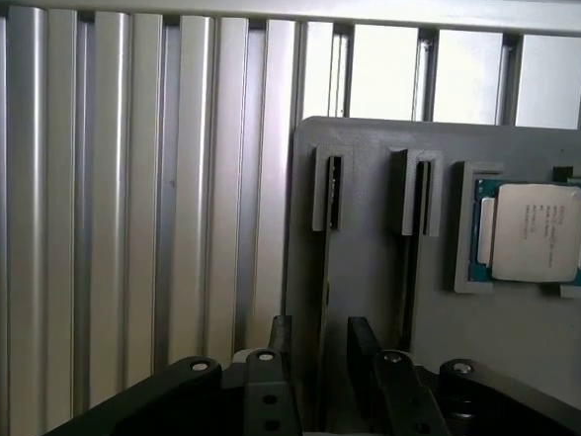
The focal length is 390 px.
(1) Work out how far the surface at (71, 205) is from the camera's viewpoint. Measure in cm. Just the number.
Solution: 18.5
(2) What's the depth to the ram located at (327, 281)? Measure in cm. Just the number.
Solution: 16.6
(3) What's the camera's distance to the surface at (444, 293)? Measure in cm. Just the number.
Solution: 18.2
(4) How much distance separates the camera from the grey holder located at (370, 251)? Measure in cm. Just the number.
Solution: 18.1
(5) Please report the distance between the lens and the surface at (334, 176). Measure in cm. Just the number.
Solution: 16.4
(6) distance camera the surface at (410, 133)
Measure in cm. Just the number.
Solution: 17.8
(7) Find the distance between the surface at (73, 191) and the camera. Measure in cm. Just the number.
Solution: 18.5
